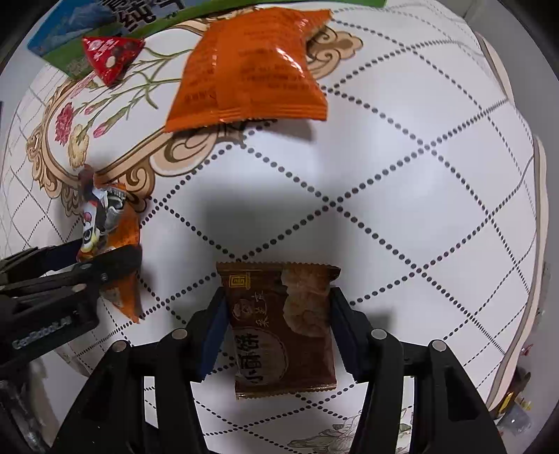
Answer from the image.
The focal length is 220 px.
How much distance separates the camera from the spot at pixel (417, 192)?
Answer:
Close to 0.098 m.
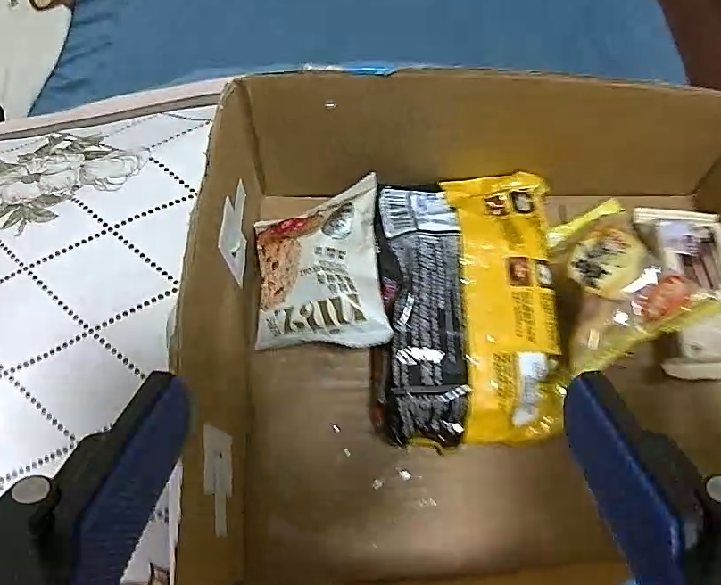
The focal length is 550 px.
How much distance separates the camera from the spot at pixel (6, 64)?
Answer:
Close to 0.772 m.
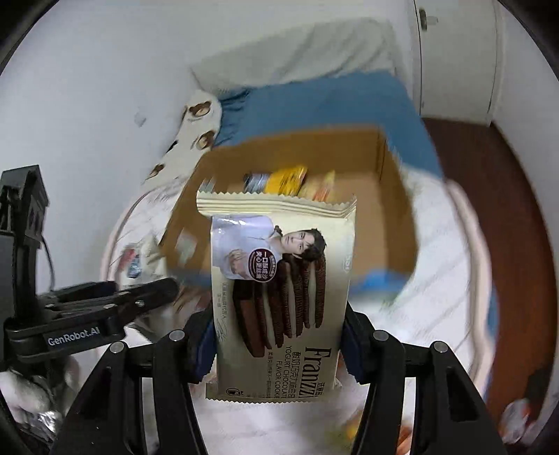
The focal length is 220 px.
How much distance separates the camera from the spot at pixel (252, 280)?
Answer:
Close to 0.087 m.
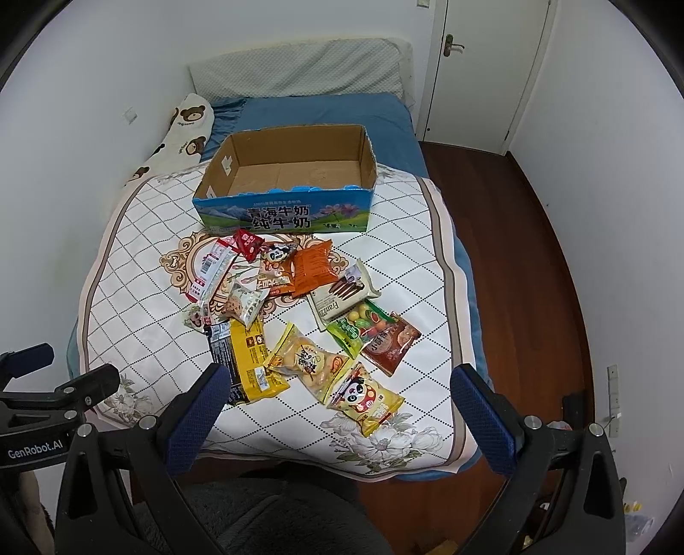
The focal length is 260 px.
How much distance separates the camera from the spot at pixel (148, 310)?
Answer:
Close to 0.427 m.
